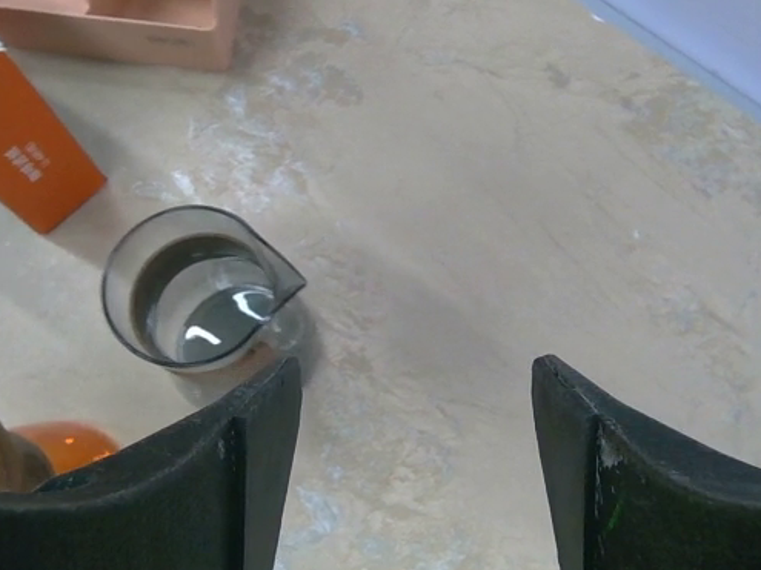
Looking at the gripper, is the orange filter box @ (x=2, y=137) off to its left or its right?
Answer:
Left.
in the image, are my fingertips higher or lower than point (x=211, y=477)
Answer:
Higher.
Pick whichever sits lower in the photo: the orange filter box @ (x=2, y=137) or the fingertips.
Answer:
The fingertips.
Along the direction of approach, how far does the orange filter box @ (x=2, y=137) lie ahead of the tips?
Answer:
177 mm.
